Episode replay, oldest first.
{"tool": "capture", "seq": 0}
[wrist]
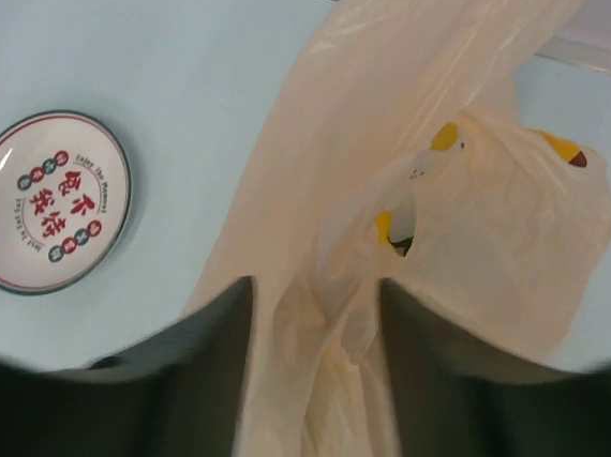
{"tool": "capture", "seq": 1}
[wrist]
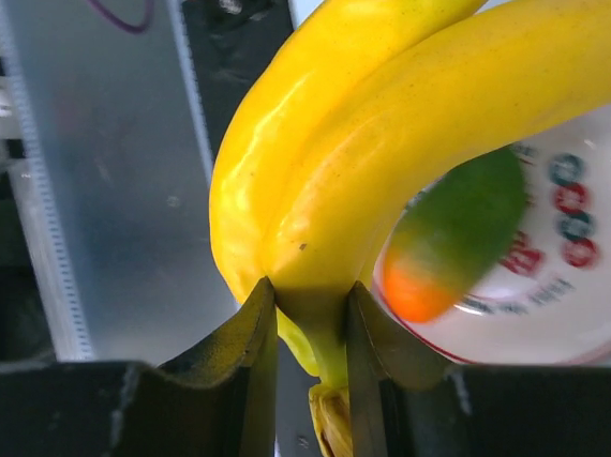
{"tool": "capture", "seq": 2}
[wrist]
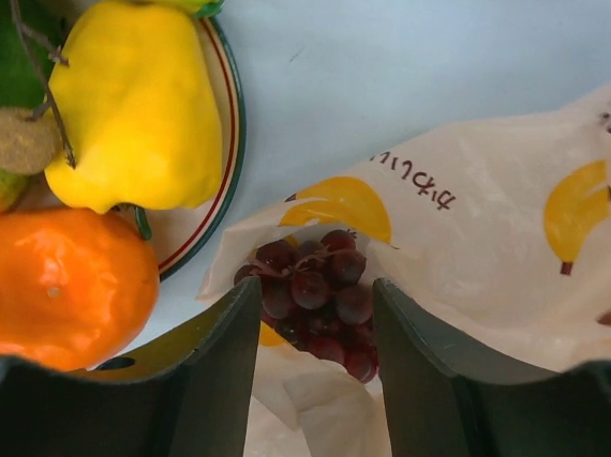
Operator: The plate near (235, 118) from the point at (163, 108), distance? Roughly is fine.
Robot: 5 cm
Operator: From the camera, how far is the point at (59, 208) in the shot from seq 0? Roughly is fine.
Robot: 46 cm
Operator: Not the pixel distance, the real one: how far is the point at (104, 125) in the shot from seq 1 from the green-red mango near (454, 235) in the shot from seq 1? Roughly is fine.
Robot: 44 cm
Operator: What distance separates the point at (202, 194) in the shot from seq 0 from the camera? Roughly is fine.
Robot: 43 cm
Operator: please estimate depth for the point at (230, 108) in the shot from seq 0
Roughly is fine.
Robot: 45 cm
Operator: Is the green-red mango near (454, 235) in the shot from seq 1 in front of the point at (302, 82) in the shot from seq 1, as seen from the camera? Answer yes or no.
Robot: no
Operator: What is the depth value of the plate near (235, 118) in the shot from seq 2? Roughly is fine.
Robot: 22 cm
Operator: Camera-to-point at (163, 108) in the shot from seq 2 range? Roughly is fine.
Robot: 17 cm
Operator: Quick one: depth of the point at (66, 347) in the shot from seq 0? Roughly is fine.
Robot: 42 cm
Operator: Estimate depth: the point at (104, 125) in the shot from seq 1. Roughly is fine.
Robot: 50 cm
